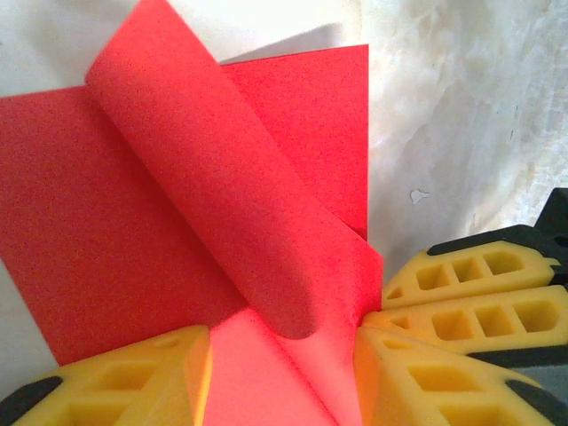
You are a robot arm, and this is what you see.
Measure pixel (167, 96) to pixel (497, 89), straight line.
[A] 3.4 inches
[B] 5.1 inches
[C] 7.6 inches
C
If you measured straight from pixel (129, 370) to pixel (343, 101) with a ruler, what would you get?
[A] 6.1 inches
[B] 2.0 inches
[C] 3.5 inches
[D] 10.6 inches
C
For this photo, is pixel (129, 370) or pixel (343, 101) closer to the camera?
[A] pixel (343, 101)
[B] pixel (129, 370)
B
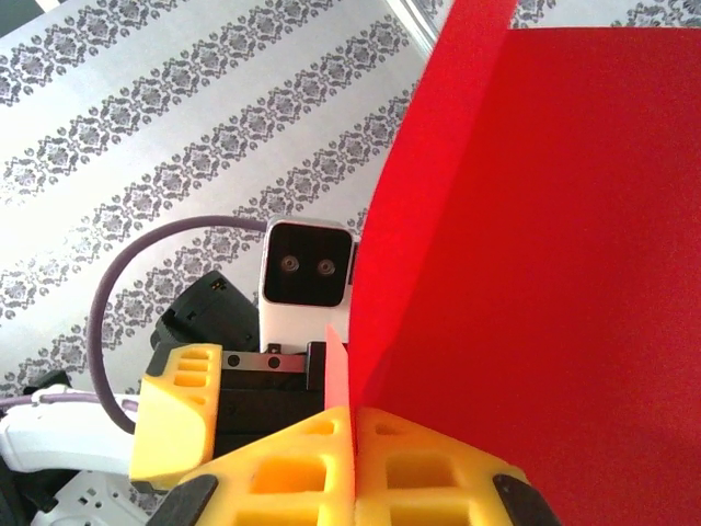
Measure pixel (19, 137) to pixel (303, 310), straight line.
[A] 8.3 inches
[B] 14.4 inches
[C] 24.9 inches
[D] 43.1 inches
C
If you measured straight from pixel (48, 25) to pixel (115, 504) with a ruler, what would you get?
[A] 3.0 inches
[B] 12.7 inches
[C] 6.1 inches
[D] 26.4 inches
D
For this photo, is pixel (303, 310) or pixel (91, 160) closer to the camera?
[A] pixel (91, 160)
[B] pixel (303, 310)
B
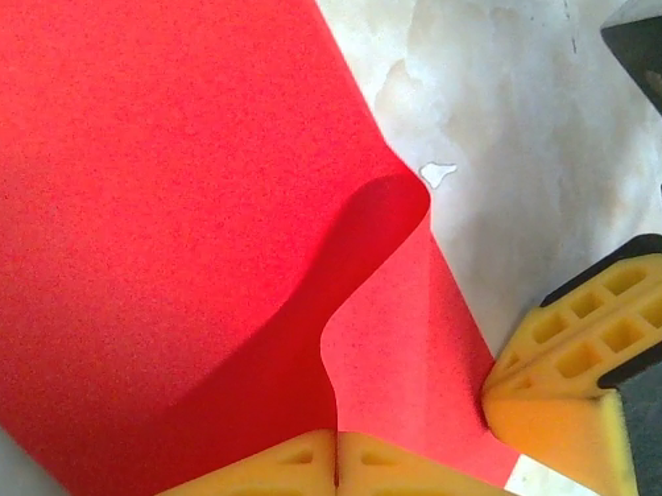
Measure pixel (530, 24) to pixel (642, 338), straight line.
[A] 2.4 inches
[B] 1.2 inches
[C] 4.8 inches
C
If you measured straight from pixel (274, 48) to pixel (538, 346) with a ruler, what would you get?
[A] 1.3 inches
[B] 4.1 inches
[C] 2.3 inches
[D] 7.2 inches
B
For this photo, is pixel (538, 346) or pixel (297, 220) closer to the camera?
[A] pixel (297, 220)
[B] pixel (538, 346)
A
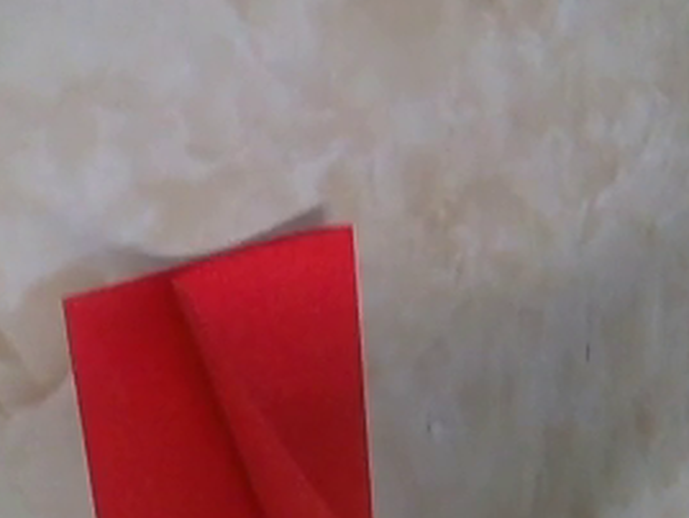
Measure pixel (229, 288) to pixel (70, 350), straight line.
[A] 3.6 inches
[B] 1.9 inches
B
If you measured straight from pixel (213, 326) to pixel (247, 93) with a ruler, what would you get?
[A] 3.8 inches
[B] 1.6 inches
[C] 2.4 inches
C
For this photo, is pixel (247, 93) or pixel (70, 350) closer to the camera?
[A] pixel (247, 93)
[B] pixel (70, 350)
B
